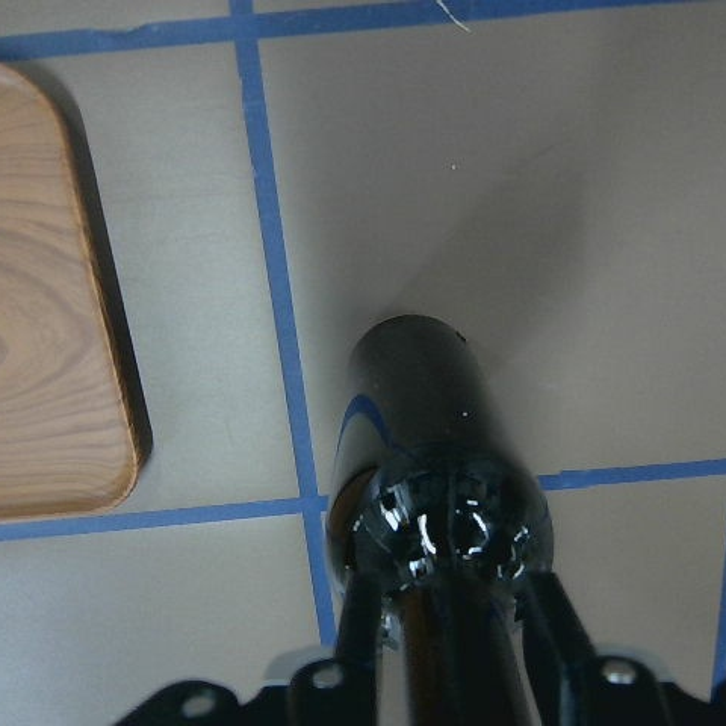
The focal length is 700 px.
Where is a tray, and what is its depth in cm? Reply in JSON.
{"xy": [2, 301], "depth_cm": 34.0}
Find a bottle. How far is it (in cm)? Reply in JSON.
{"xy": [415, 392], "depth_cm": 25.9}
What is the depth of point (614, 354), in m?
0.363
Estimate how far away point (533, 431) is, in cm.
37.7
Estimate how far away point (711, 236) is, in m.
0.343
